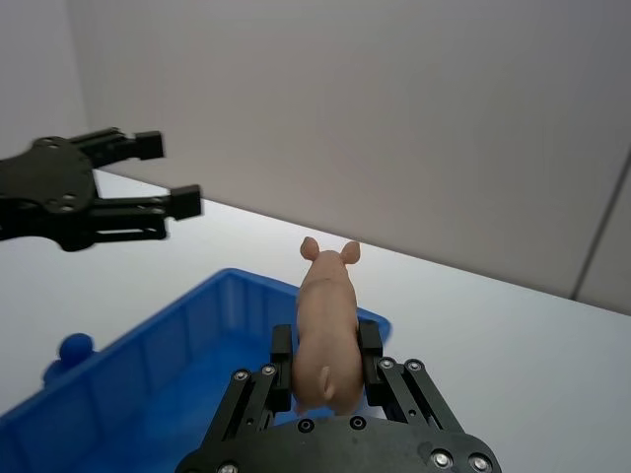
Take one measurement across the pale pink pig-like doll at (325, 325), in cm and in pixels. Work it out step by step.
Physical size ≈ 2.5 cm
Opposite edges: (297, 325), (357, 325)
Size in pixels = 357 − 297 = 60 px
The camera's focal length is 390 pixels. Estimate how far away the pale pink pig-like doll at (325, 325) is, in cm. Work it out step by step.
Distance from the camera = focal length × physical size / size in pixels = 390 × 2.5 / 60 = 16.2 cm
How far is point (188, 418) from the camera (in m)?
0.313
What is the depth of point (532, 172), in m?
0.485
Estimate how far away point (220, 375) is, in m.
0.354
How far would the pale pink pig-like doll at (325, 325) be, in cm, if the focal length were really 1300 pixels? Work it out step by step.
Distance from the camera = focal length × physical size / size in pixels = 1300 × 2.5 / 60 = 54.2 cm
